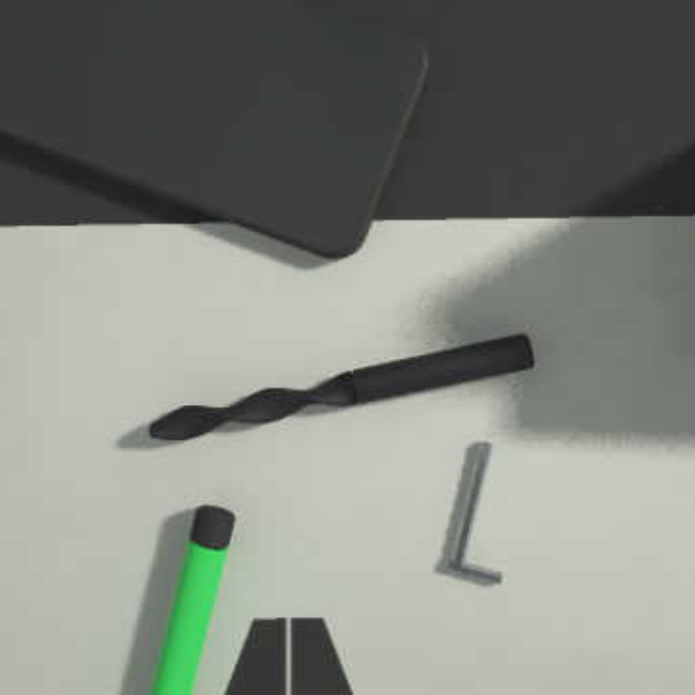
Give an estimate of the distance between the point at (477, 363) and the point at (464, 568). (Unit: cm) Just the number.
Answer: 5.9
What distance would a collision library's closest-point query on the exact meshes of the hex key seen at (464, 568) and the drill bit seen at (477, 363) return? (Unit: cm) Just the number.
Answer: 1.8
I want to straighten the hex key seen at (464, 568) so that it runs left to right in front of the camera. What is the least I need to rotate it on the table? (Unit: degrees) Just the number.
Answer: 77
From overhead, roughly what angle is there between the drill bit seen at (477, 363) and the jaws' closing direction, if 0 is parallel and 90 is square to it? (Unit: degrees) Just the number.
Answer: 12
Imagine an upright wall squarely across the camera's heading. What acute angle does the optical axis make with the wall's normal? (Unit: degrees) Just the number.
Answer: 83
